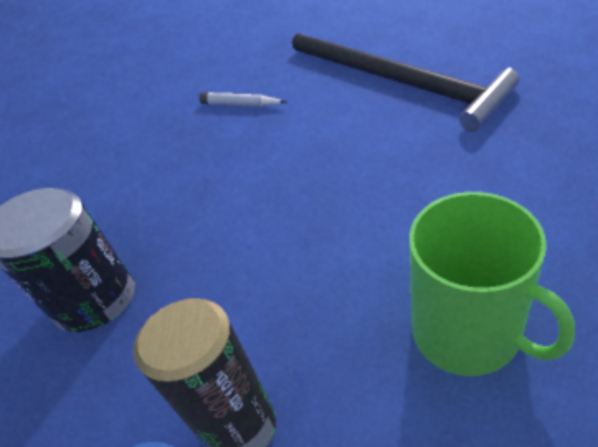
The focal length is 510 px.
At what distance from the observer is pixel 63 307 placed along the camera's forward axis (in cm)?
45.2

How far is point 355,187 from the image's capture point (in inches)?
21.86

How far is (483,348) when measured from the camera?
0.35 meters

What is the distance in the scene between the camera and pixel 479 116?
1.875ft

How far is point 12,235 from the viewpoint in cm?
41.8

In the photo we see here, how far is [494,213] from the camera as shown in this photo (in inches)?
14.43

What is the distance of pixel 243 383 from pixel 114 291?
201 mm

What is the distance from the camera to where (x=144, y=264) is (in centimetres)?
52.9

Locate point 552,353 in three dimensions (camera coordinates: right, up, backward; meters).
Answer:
(0.177, -0.091, -0.333)

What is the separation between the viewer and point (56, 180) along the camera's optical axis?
65.1cm

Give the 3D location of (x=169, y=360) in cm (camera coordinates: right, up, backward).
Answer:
(-6.7, -7.3, -28.5)
